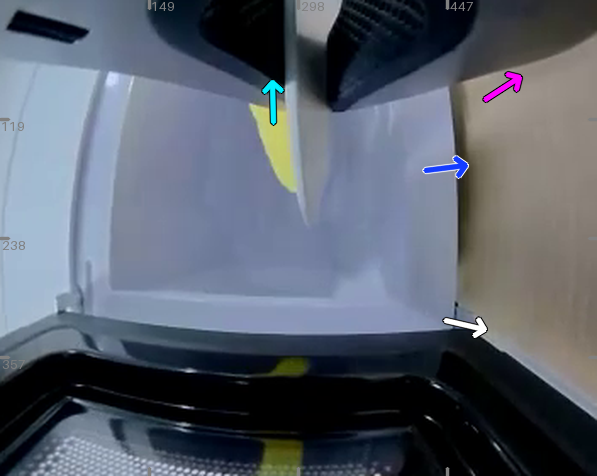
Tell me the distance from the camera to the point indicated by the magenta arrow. 7.9 cm
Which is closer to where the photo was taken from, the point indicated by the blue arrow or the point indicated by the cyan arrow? The point indicated by the cyan arrow
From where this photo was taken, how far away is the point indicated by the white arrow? 10.5 cm
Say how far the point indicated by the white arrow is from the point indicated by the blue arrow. 9.1 cm
